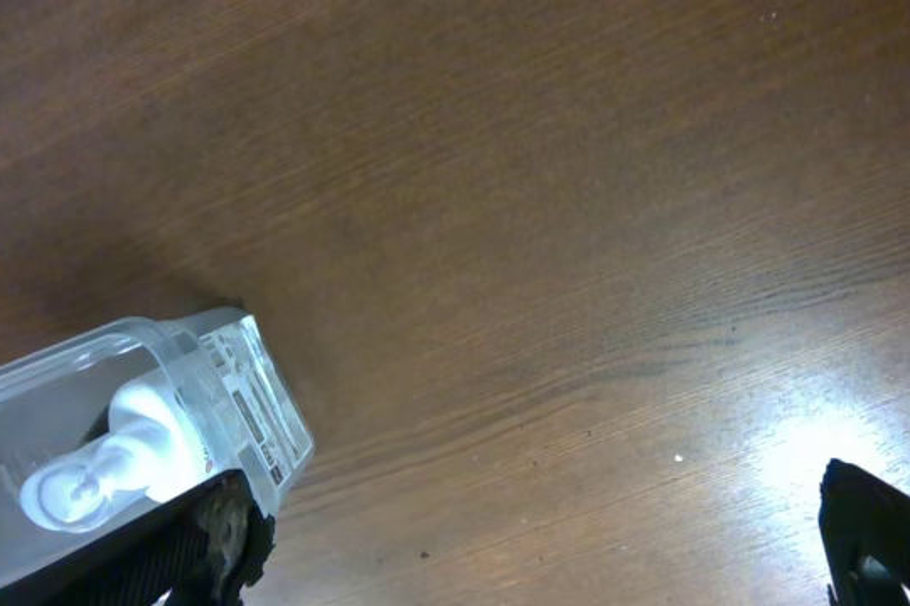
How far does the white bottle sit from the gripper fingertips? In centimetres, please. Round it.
23
